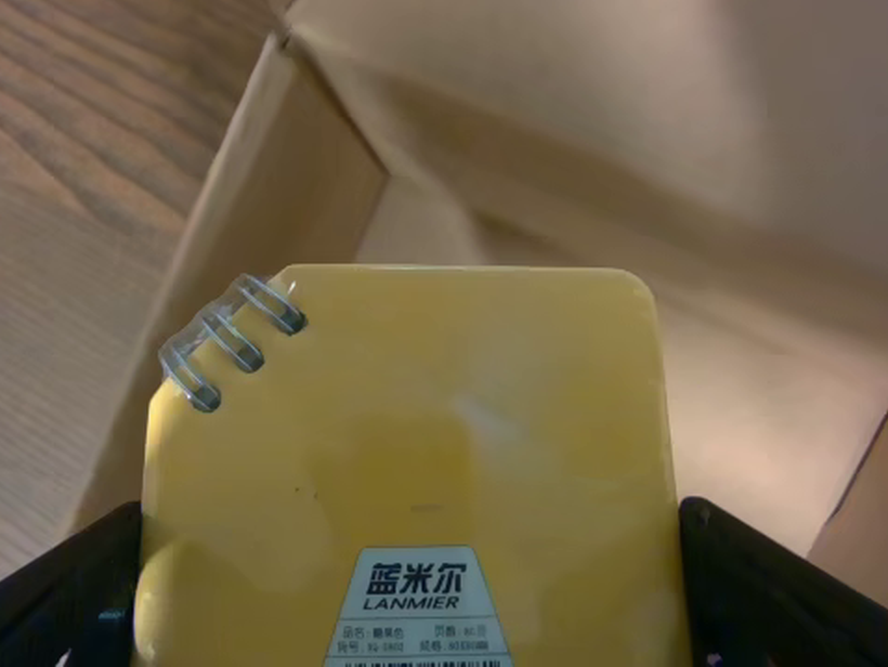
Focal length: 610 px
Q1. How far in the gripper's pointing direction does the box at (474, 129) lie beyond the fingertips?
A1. About 6cm

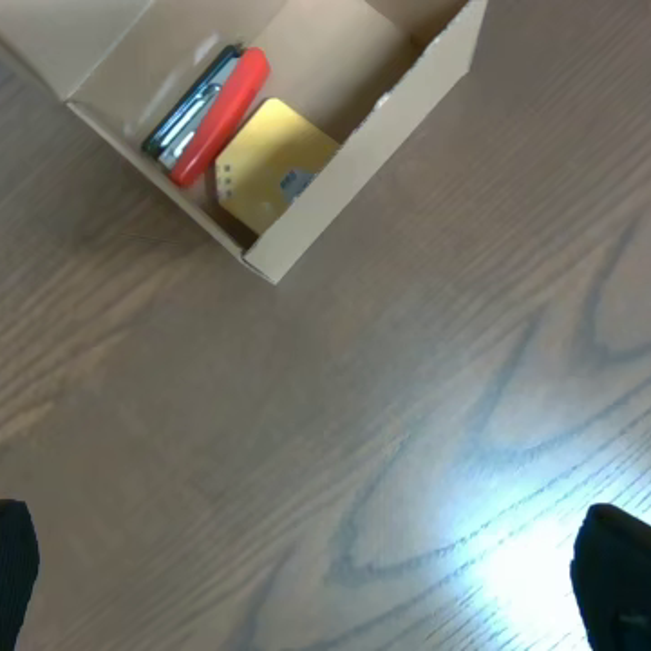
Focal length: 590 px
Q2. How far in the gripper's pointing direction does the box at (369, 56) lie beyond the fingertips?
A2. About 37cm

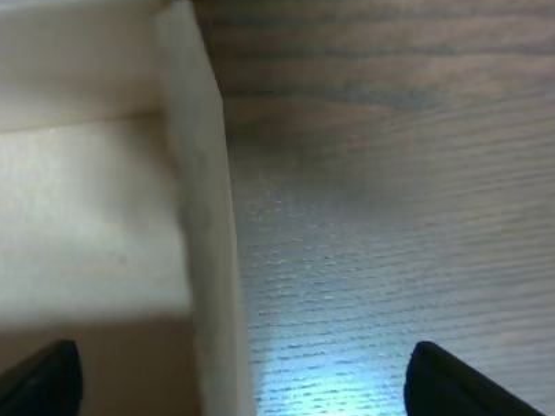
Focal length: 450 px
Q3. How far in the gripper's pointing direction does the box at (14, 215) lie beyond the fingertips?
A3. About 10cm

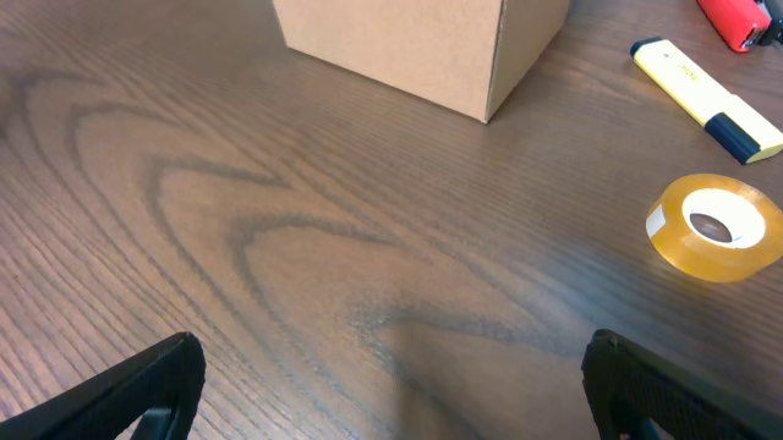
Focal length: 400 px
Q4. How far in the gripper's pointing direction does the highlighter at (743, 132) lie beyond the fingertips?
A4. About 16cm

